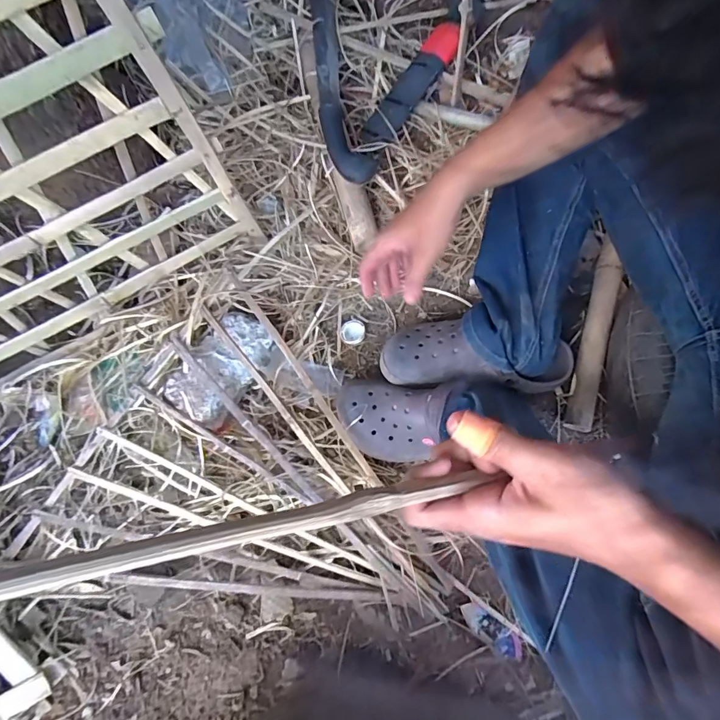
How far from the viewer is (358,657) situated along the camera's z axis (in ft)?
1.97

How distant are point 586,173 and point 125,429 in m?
0.68

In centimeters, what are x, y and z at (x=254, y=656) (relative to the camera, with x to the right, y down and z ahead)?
(-13.6, 38.7, 60.2)

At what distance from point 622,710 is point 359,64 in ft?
3.09

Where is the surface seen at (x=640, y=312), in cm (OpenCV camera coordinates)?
(36.8, -6.3, 55.8)

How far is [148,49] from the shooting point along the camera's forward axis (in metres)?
0.46

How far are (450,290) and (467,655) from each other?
523 millimetres

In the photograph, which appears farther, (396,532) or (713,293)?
(396,532)

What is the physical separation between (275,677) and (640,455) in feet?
1.75

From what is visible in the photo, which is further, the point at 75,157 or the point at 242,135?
the point at 242,135

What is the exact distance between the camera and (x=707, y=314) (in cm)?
40.9

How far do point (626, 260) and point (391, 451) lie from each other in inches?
15.26

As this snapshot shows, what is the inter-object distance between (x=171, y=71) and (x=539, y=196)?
2.138 ft

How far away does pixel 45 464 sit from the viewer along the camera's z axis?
678 mm

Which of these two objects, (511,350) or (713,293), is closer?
(713,293)

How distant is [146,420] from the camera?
644 mm

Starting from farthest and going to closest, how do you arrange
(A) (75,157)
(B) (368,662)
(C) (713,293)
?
(B) (368,662), (A) (75,157), (C) (713,293)

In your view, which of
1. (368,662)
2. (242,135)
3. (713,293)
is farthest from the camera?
(242,135)

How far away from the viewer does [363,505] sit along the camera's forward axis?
22.5 centimetres

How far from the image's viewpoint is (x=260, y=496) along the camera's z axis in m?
0.63

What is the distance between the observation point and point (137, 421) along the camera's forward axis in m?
0.64

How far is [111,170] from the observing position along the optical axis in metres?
0.65

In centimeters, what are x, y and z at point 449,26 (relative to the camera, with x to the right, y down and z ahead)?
(16.0, -59.1, 76.2)
